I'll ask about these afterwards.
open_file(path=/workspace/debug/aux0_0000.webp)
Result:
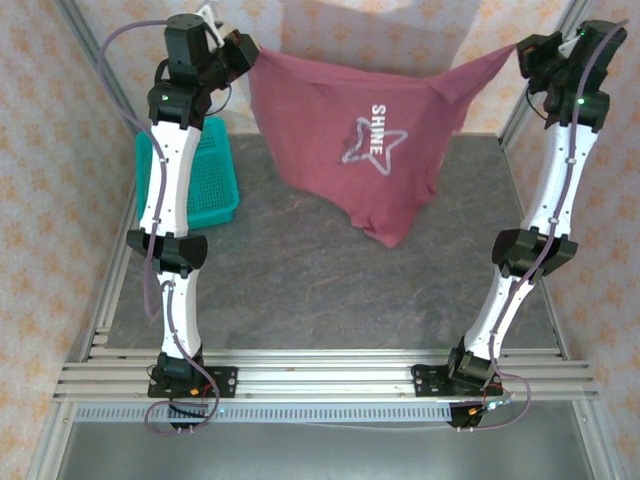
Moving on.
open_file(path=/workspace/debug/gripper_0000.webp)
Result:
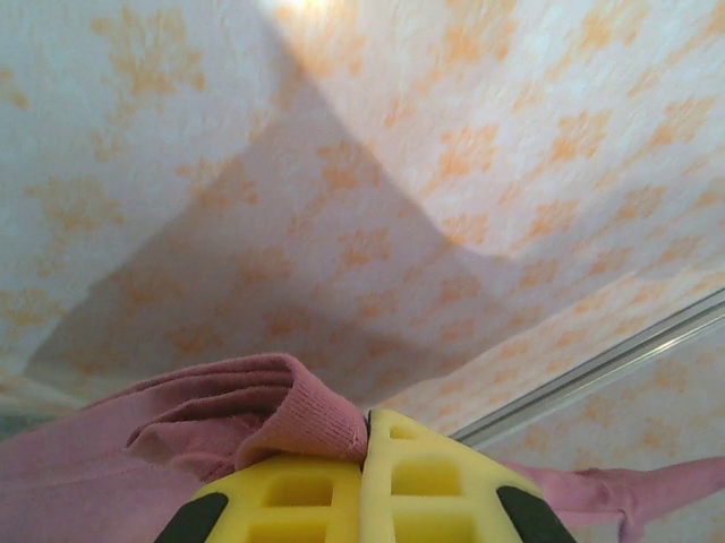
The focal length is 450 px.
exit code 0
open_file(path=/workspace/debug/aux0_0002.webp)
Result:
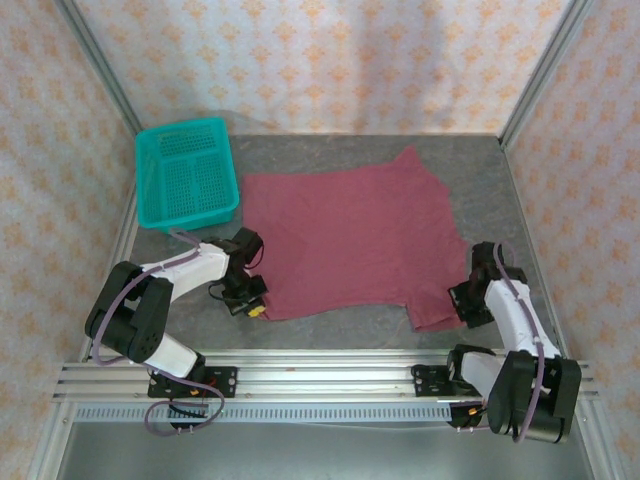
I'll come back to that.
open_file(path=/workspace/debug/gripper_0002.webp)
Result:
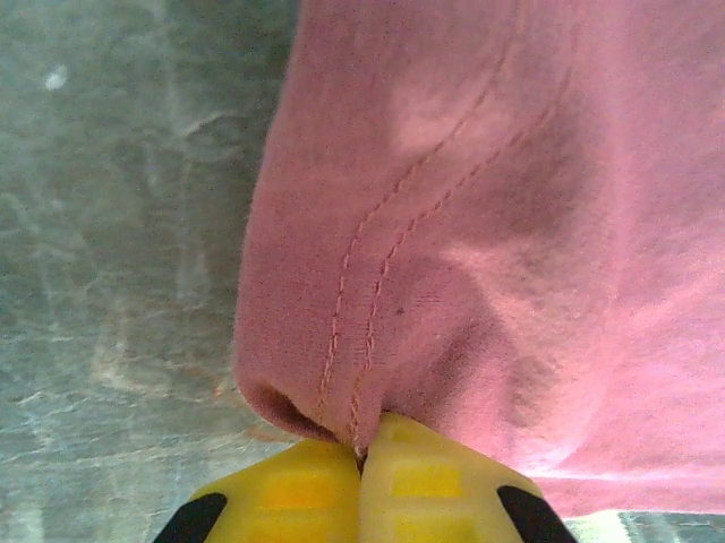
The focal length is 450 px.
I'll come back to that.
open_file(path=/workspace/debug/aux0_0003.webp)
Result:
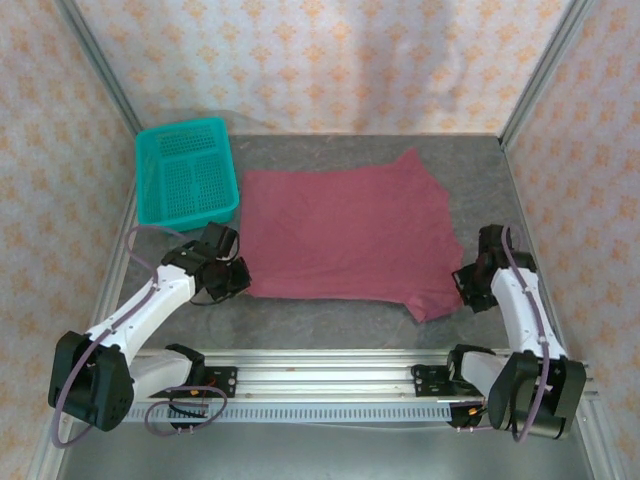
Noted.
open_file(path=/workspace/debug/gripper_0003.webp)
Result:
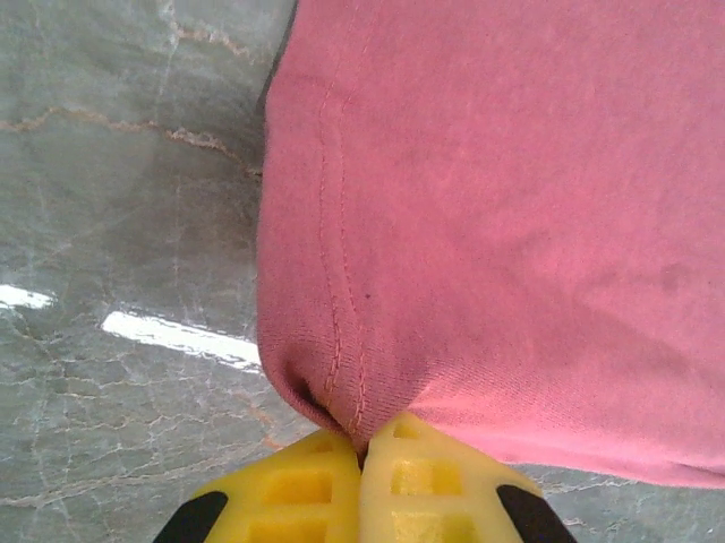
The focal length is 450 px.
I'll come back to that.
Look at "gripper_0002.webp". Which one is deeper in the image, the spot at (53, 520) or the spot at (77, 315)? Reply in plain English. Between the spot at (77, 315) and the spot at (53, 520), the one lying at greater depth is the spot at (53, 520).
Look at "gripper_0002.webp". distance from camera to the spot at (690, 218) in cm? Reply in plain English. The z-distance from the camera to the spot at (690, 218) is 6 centimeters.
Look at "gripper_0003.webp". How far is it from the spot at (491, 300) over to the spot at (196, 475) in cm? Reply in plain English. From the spot at (491, 300) to the spot at (196, 475) it is 12 centimeters.
